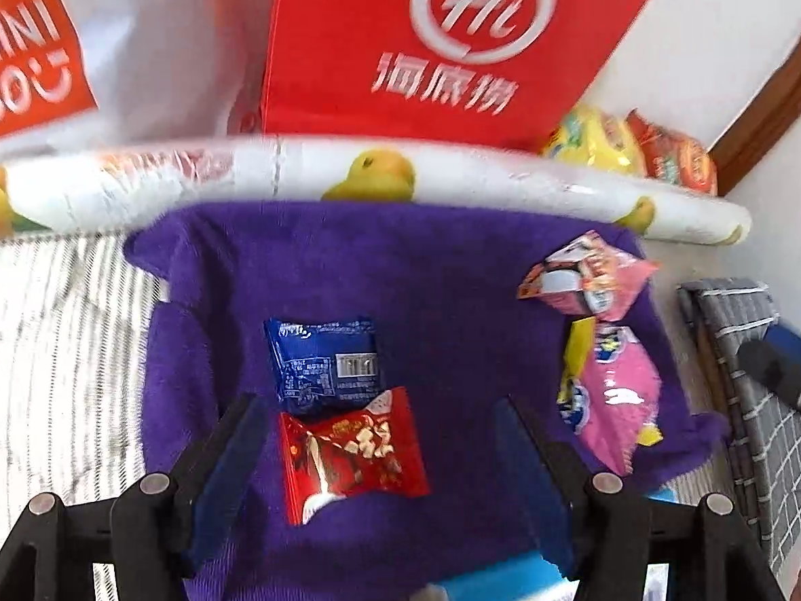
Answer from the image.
Operator: I'd like the distance from the camera to the red packet at [362, 450]. I need it in centimeters. No need to be exact. Reply in plain English.
Robot: The red packet at [362, 450] sits about 18 centimeters away.
Operator: I'm curious how wide the blue packet at [325, 365] is. I need it in centimeters. No need to be exact. Reply in plain English.
Robot: I'd estimate 5 centimeters.
Operator: how far the blue packet at [325, 365] from the purple towel at [434, 276]
I need it in centimeters. No need to be exact. Reply in plain English.
Robot: Roughly 10 centimeters.
Operator: Which sits further from the lens, the purple towel or the blue packet at [325, 365]? Reply in plain English.
Robot: The purple towel is the more distant one.
